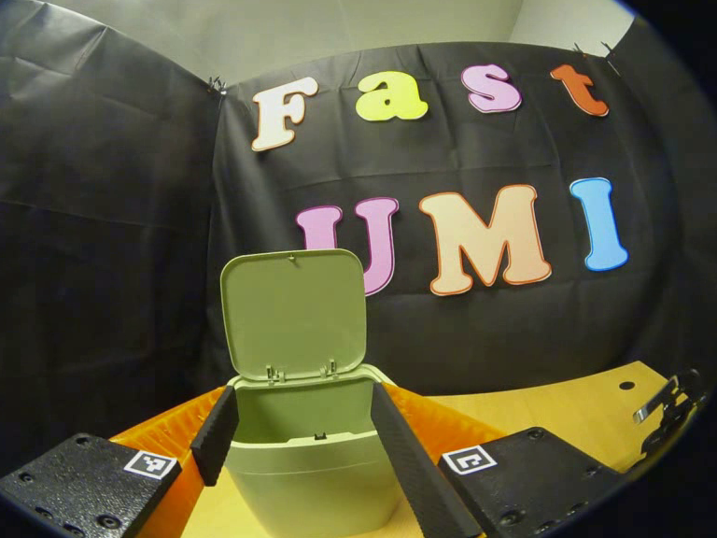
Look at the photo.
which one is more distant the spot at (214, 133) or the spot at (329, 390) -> the spot at (214, 133)
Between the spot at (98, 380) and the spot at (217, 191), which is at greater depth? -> the spot at (217, 191)
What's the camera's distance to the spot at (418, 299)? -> 77.3 centimeters
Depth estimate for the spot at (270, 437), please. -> 40.1 centimeters
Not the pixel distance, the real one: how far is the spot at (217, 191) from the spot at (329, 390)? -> 84.5 centimeters
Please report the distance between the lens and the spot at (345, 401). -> 41.5 centimeters
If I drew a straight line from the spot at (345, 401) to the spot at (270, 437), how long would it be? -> 15.0 centimeters
